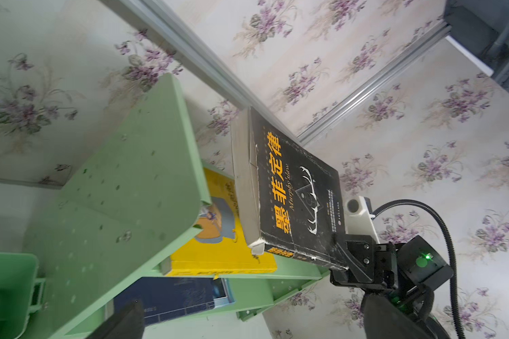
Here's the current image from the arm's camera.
Please indicate whether the gripper jaws are to the right or left of the yellow book located at <216, 252> in the image. -> right
As seen in the picture, which way should the gripper move horizontally to make room between itself and the black book located at <289, 192>? -> left
Will the fingertips go beyond the black book located at <289, 192> if the gripper is pushed forward 300 mm? Yes or no? -> yes
